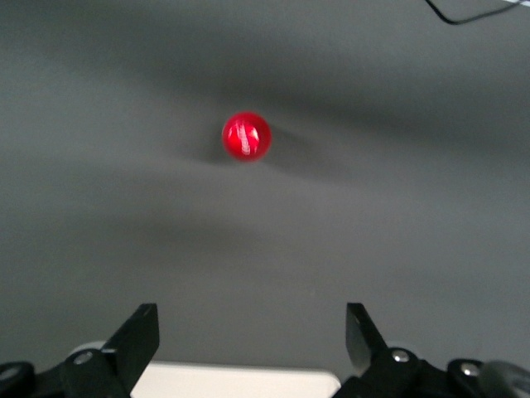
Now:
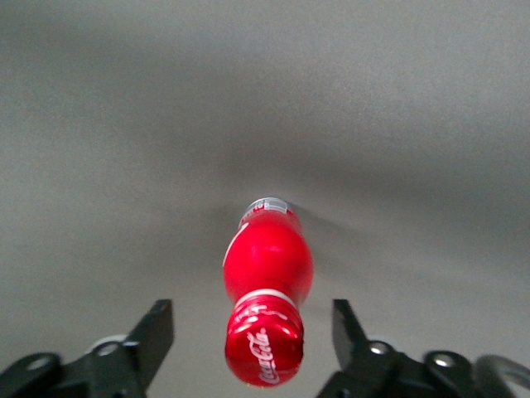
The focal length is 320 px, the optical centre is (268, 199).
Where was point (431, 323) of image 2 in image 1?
[353, 204]
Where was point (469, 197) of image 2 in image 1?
[374, 119]
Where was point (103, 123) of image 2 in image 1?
[137, 71]
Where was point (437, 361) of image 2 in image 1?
on the gripper
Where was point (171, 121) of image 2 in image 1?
[182, 69]
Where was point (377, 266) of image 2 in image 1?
[317, 165]
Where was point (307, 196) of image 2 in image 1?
[270, 118]
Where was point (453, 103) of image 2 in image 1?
[361, 57]
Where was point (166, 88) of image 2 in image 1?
[178, 47]
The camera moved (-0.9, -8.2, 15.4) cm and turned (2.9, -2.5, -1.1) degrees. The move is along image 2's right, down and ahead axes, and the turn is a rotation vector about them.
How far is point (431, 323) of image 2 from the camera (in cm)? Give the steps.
In image 1: (353, 204)
Lens distortion: small
Without the rotation = (353, 204) rotated by (-2.9, 2.5, 1.1) degrees = (368, 222)
Disparity in y = 222 - 323 = -101 px
Pixels from centre = 222 - 199 = 23 px
Depth = (focal length · move down - pixels from centre · move ahead) / disparity = (320 · (-8.2) - 23 · 15.4) / (-101) = (-2624 - 354.2) / (-101) = -2978.2 / (-101) = 29.5 cm
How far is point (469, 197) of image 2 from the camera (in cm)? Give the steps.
In image 1: (374, 119)
Lens distortion: small
Without the rotation = (374, 119) rotated by (-2.9, 2.5, 1.1) degrees = (390, 137)
Disparity in x = 390 - 469 = -79 px
Pixels from centre = 390 - 268 = 122 px
Depth = (focal length · move right - pixels from centre · move ahead) / disparity = (320 · (-0.9) - 122 · 15.4) / (-79) = (-288 - 1878.8) / (-79) = -2166.8 / (-79) = 27.4 cm
